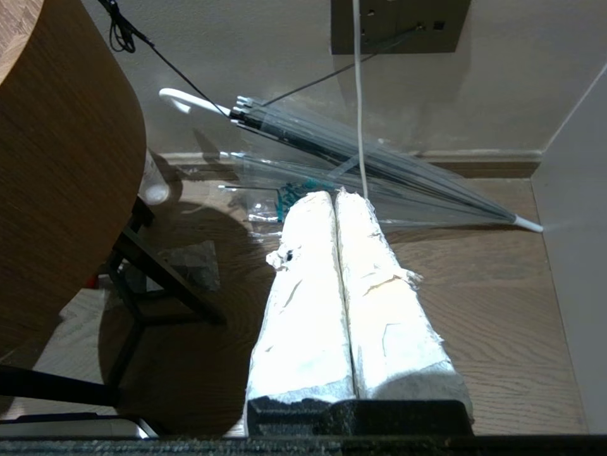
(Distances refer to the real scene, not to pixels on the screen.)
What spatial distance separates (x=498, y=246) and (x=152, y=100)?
0.683 m

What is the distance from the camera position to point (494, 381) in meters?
0.691

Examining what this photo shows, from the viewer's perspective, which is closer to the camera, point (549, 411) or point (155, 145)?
point (549, 411)

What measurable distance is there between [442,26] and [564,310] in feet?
1.699

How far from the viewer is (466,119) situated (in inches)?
28.10

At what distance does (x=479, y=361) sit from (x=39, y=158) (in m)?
0.708

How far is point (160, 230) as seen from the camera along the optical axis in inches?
33.10

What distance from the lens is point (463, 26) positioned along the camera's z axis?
54.5cm

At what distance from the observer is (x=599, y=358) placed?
0.615 m

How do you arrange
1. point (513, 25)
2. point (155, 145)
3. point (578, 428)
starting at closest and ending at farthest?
point (513, 25) < point (578, 428) < point (155, 145)

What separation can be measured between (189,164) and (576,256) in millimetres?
735

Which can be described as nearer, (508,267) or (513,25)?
(513,25)

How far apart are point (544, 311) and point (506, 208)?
197mm

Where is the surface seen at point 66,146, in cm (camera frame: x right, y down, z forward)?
(-16.3, -5.6, 27.5)

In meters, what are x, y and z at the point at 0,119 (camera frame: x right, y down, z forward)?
(-0.170, -0.061, 0.224)

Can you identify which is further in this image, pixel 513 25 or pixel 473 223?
pixel 473 223

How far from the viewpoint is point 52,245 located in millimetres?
286

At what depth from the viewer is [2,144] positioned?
8.98 inches

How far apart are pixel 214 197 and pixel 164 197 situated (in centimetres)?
11.0

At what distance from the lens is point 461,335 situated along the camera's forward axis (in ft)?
2.376

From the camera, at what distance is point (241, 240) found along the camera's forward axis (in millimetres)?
816

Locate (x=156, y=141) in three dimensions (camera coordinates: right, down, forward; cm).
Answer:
(-29.4, -17.1, 80.4)

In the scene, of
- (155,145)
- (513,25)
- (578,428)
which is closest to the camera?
(513,25)
